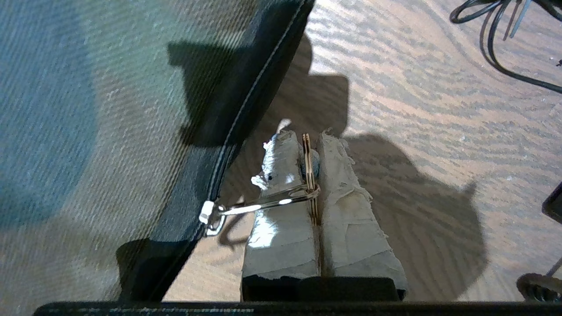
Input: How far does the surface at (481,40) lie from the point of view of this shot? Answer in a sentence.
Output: From where the picture was taken, the surface at (481,40) is about 238 mm away.
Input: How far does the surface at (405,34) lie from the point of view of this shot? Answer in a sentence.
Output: From where the picture was taken, the surface at (405,34) is about 235 mm away.
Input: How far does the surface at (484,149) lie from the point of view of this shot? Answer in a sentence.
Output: From where the picture was taken, the surface at (484,149) is about 265 mm away.
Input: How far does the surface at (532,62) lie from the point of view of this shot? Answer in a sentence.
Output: From where the picture was taken, the surface at (532,62) is about 245 mm away.
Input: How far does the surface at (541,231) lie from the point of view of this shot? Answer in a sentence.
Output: From where the picture was taken, the surface at (541,231) is about 289 mm away.
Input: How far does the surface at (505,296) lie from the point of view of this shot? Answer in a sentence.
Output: From where the picture was taken, the surface at (505,296) is about 308 mm away.
